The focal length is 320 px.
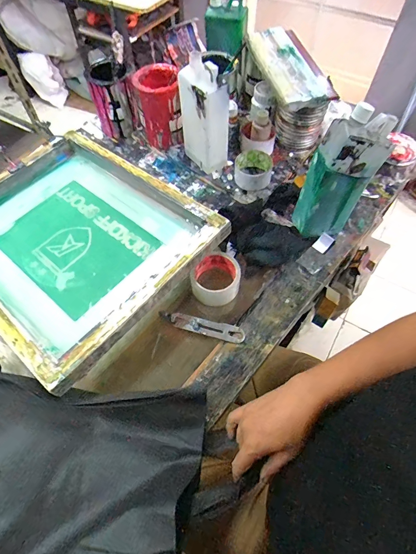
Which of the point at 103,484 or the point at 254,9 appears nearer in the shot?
the point at 103,484

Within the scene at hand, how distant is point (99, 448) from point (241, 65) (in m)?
0.858

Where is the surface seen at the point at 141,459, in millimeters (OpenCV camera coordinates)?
(-99, 269, 474)

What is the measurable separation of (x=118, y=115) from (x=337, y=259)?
0.624 m

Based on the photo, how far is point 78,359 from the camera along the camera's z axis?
1.546 ft

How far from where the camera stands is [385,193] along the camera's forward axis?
739mm

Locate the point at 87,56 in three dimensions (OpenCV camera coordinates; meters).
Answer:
(-0.714, -1.310, 1.903)

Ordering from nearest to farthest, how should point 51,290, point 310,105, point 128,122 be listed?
point 51,290, point 310,105, point 128,122

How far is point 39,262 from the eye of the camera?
24.51 inches

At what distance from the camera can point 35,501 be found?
17.43 inches

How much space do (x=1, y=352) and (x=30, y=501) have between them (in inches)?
9.77

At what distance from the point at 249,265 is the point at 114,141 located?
496 mm

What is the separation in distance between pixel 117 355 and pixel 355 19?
7.476ft

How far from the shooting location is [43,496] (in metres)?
0.447

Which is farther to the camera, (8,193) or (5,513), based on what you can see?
(8,193)

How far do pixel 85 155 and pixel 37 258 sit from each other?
28.6 centimetres

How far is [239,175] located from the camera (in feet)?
2.433

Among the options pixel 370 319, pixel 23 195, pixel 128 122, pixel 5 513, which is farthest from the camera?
pixel 370 319

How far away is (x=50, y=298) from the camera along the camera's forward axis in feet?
1.906

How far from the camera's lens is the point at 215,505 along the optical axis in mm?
429

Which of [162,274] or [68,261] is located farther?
[68,261]

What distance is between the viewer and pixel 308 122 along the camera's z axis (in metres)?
0.717

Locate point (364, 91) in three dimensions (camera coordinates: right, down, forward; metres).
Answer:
(1.069, -1.270, 2.193)
